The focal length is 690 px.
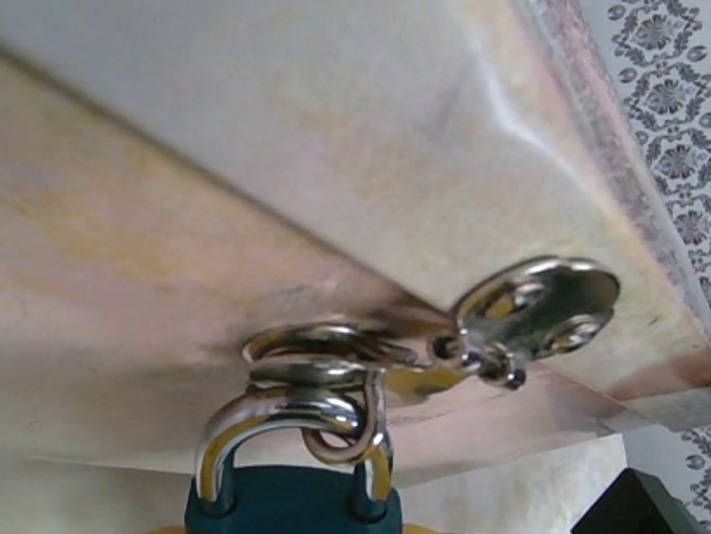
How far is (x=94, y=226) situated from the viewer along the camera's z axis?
0.169 ft

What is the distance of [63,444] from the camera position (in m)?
0.100

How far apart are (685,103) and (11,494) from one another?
0.657 meters

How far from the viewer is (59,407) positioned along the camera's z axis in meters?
0.086

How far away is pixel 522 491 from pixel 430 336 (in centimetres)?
33.1

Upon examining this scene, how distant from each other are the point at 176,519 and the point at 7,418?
86 millimetres

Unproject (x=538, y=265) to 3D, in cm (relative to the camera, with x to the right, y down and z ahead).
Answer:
(1.6, 0.0, 6.1)

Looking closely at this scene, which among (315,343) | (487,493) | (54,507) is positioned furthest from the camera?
(487,493)

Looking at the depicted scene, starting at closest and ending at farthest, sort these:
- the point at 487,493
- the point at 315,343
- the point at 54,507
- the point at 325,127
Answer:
the point at 325,127, the point at 315,343, the point at 54,507, the point at 487,493

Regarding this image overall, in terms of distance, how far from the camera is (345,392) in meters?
0.072

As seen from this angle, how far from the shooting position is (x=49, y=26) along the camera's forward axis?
0.037m

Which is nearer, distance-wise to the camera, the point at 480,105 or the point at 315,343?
the point at 480,105

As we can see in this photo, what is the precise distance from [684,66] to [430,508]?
0.527m

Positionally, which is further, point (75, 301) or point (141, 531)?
point (141, 531)

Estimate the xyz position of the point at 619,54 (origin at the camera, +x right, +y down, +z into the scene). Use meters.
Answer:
(0.242, -0.195, 0.671)

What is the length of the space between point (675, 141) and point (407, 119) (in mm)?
672

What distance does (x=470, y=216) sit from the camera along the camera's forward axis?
55 millimetres

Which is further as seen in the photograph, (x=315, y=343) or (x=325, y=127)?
(x=315, y=343)

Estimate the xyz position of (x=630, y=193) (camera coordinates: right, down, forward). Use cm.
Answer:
(2.3, -0.6, 6.1)

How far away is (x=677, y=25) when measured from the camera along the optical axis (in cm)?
64.9

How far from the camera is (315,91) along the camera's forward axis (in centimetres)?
4.3

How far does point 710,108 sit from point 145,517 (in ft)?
2.067

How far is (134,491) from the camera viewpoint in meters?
0.153
